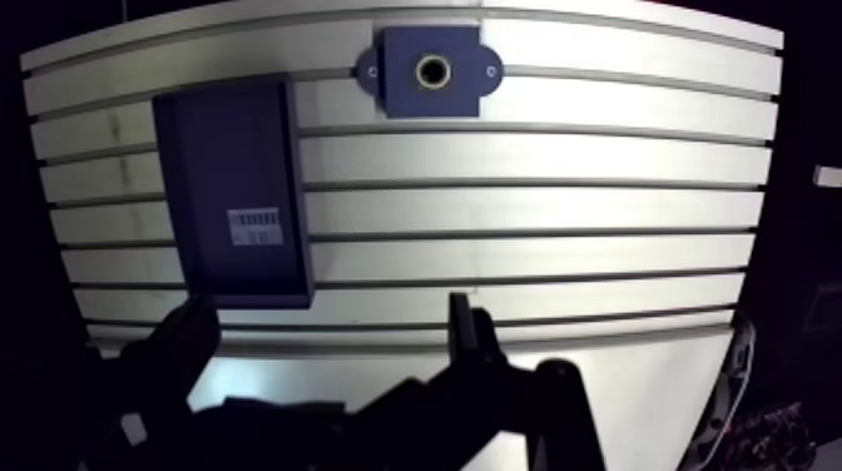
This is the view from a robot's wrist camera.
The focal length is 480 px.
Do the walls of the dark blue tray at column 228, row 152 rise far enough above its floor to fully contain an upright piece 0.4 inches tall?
yes
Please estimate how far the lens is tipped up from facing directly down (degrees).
23
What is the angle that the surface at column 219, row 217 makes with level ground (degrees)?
0
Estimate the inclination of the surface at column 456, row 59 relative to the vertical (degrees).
88
